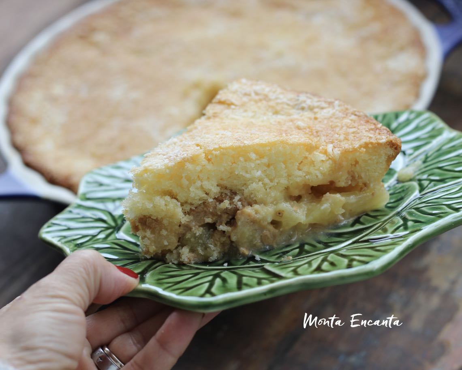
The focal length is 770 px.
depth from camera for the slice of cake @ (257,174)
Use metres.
0.349 metres
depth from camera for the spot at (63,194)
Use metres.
0.480 metres
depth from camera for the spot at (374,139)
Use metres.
0.353 metres
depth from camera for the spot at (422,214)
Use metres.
0.335 metres
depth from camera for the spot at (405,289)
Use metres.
0.430 metres
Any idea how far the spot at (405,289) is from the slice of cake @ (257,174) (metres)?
0.133 metres
